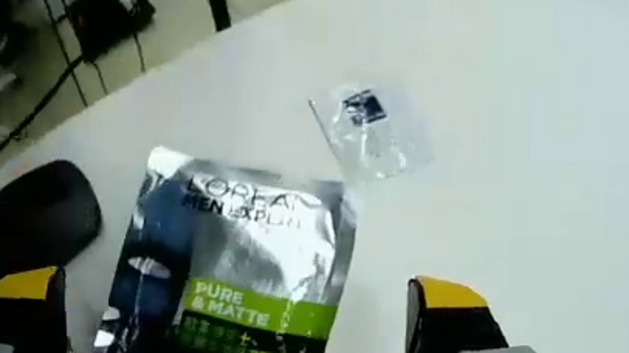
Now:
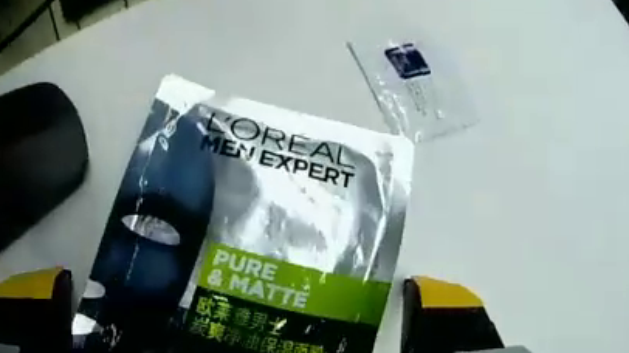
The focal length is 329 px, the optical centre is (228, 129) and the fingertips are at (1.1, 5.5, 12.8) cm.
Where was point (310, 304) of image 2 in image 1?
[270, 323]
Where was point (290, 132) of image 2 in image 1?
[253, 187]
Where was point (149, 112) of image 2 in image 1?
[144, 178]
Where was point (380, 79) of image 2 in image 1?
[336, 129]
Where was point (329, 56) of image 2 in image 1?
[290, 113]
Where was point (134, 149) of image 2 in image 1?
[134, 208]
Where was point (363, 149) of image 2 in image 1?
[315, 197]
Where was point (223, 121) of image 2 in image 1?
[200, 182]
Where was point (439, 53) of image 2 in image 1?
[396, 95]
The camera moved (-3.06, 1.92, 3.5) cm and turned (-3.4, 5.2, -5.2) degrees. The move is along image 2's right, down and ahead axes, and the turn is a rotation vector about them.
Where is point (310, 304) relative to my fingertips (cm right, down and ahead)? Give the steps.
In image 1: (270, 323)
Lens distortion: too large to triangulate
Depth by eye ≈ 10.5 cm
Right of the camera ≈ 3.0 cm
Down from the camera ≈ 6.4 cm
Offset = (right, down, depth) − fingertips = (3.0, 6.4, 10.5) − (1.1, 5.5, 12.8) = (1.9, 0.9, -2.3) cm
Would the fingertips close on that exact spot? yes
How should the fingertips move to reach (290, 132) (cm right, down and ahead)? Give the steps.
In image 1: (253, 187)
Lens distortion: small
Corrected for the turn = (253, 187) rotated by (3.4, -5.2, 5.2) degrees = (219, 168)
Shift in x = 219 − 290 = -71 px
Pixels from centre = 219 − 228 = -9 px
Depth = (focal length × move right − pixels from centre × move ahead) / shift = (329 × (-3.06) − (-9) × 3.5) / (-71) = (-1006.74 − (-31.5)) / (-71) = -975.24 / (-71) = 13.7 cm
Right of the camera = (x − centre x) × depth / focal length = (290 − 228) × 13.7 / 329 = 2.6 cm
Down from the camera = (y − centre y) × depth / focal length = (132 − 129) × 13.7 / 329 = 0.1 cm
Offset = (right, down, depth) − fingertips = (2.6, 0.1, 13.7) − (1.1, 5.5, 12.8) = (1.5, -5.4, 0.9) cm
Would the fingertips close on that exact spot? no
